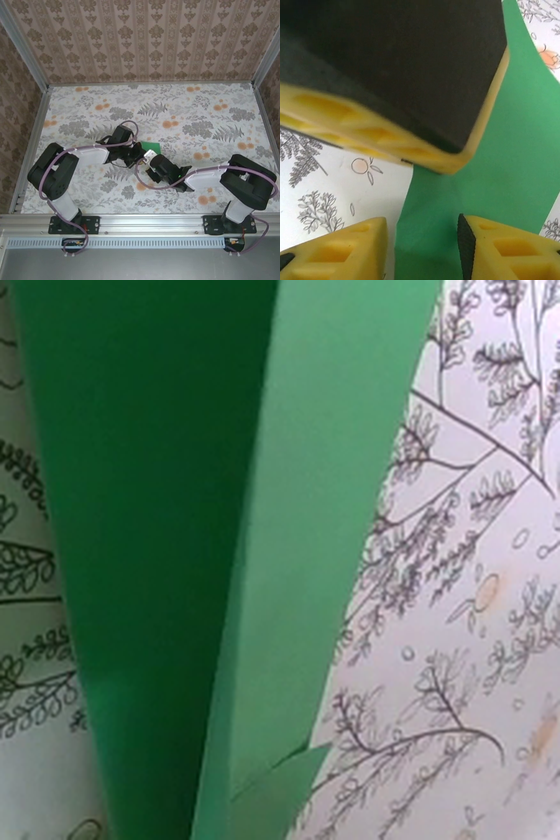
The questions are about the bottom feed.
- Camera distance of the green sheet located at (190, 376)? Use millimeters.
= 106
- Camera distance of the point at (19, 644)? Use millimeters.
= 111
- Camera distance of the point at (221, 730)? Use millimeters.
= 124
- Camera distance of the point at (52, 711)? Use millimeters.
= 119
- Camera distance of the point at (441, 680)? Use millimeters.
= 212
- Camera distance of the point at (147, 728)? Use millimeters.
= 124
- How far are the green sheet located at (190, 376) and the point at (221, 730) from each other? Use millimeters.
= 44
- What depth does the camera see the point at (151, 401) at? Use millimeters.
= 105
